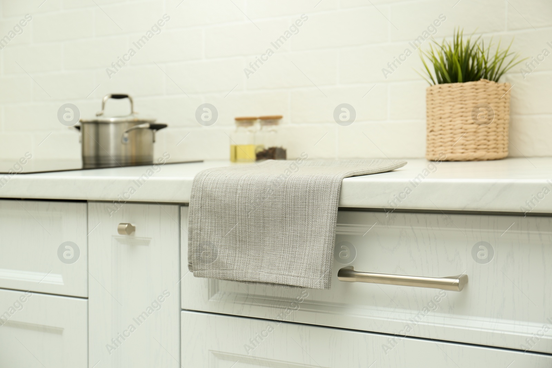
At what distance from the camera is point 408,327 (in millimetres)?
582

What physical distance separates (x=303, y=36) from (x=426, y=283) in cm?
91

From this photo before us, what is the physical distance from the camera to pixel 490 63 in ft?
3.61

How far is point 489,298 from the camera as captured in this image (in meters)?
0.55

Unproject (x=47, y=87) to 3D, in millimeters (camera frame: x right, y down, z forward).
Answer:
(-823, -349, 1605)

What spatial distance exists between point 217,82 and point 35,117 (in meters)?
0.73

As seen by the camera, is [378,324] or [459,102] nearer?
[378,324]

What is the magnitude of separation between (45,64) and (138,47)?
0.41 meters

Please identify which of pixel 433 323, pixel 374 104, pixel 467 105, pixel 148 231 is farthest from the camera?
pixel 374 104

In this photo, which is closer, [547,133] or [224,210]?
[224,210]

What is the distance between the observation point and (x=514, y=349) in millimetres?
537

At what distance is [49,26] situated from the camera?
5.25 ft

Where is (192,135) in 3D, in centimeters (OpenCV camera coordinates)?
(-27, -15, 142)

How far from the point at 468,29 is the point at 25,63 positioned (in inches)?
59.0

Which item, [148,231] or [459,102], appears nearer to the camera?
[148,231]

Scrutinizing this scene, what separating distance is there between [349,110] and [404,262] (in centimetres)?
72

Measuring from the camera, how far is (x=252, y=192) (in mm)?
603

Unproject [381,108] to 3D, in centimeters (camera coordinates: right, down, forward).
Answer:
(29, -20, 121)

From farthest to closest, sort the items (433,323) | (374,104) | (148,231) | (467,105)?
(374,104)
(467,105)
(148,231)
(433,323)

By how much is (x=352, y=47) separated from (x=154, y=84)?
65cm

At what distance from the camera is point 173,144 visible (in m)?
1.45

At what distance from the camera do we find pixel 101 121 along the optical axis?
1.13 m

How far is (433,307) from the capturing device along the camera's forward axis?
22.6 inches
